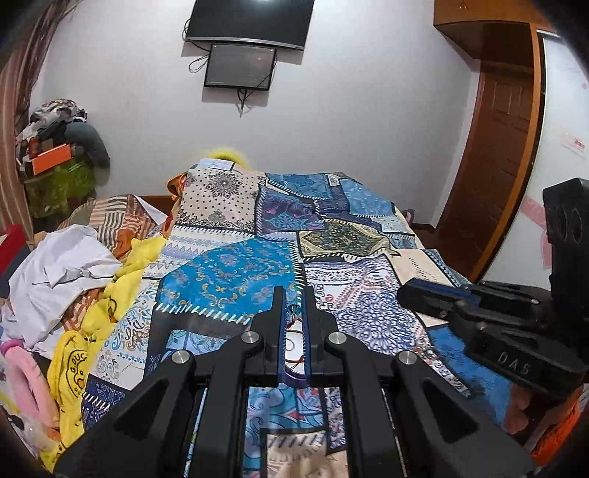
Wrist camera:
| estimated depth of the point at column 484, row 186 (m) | 1.40 |
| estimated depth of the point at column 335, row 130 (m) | 1.43 |
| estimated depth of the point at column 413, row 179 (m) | 1.78 |
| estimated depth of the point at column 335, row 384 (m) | 0.06 |
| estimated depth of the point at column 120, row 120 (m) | 1.00 |
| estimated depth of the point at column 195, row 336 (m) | 0.24 |
